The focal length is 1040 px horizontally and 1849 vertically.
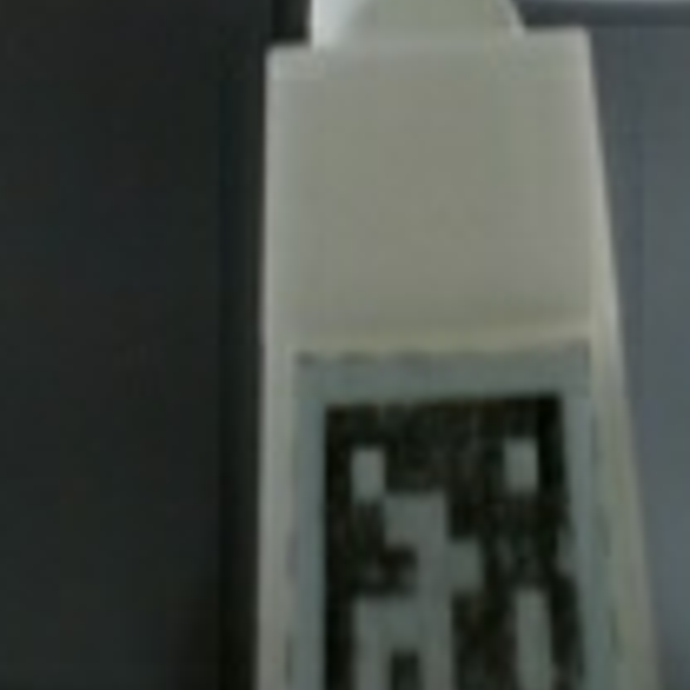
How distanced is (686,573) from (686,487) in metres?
0.043

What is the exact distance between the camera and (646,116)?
0.932 ft

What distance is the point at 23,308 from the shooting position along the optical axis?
32.2 cm

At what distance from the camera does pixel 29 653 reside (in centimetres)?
44.3

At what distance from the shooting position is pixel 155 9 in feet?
0.861

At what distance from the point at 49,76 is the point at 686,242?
0.185 metres

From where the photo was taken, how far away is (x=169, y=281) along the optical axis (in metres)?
0.318

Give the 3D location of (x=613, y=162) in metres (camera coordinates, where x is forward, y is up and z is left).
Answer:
(0.294, 0.029, -0.076)

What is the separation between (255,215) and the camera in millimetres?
303

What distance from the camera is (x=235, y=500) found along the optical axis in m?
0.384

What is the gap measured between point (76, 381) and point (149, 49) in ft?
0.317

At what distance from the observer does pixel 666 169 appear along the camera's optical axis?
295mm

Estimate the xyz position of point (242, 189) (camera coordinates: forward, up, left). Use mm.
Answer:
(297, 25, 29)

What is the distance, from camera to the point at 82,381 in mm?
344

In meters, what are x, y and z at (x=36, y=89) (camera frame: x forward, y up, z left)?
(0.275, 0.037, 0.080)
